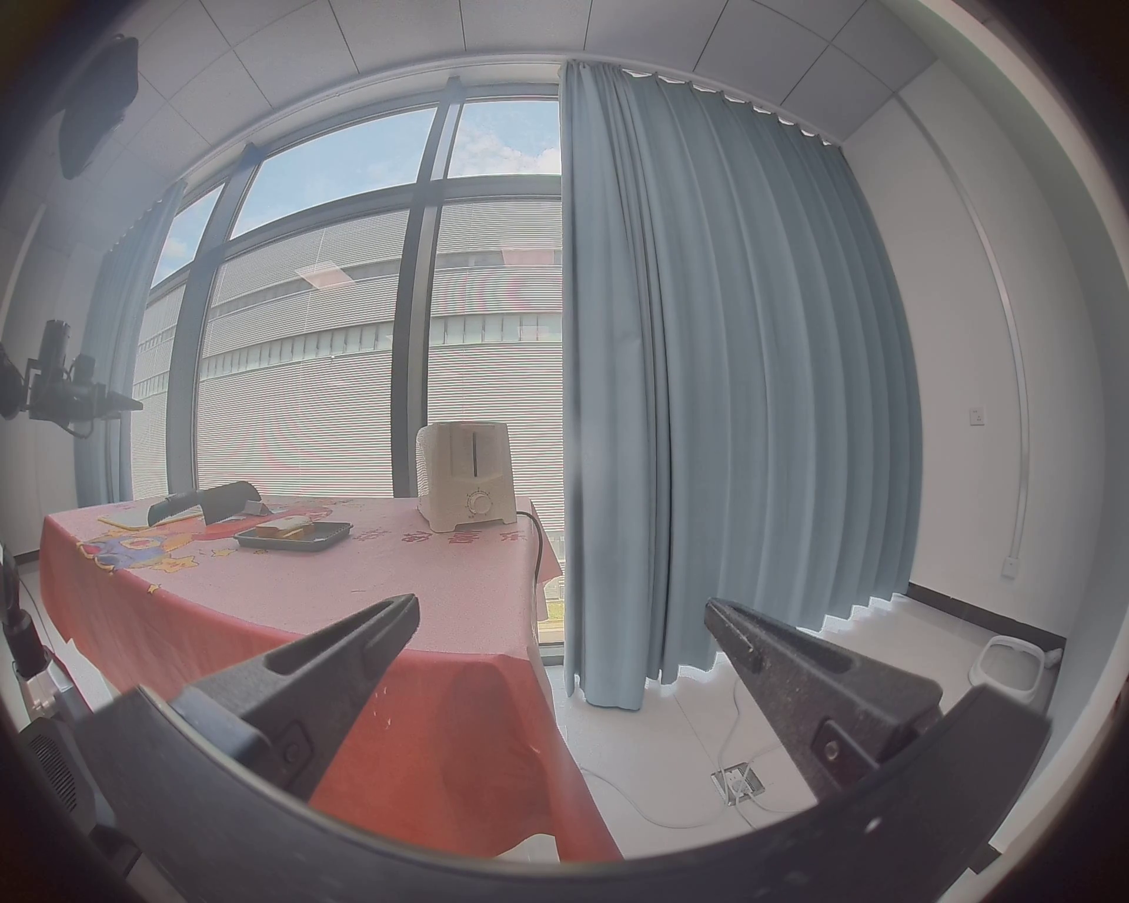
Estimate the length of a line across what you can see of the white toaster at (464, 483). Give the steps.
Physical size ≈ 15.2 cm
Endpoints: (458, 421), (469, 524)
Apparent size = √((469 - 458)² + (524 - 421)²) = 104 px
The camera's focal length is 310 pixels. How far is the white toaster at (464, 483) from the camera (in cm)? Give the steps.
Depth = focal length · physical size / apparent size = 310 · 15.2 / 104 = 45.3 cm
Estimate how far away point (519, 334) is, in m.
1.055
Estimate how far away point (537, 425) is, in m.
1.069
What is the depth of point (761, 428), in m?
0.946
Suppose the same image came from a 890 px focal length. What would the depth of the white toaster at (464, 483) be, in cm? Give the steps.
Depth = focal length · physical size / apparent size = 890 · 15.2 / 104 = 130.1 cm
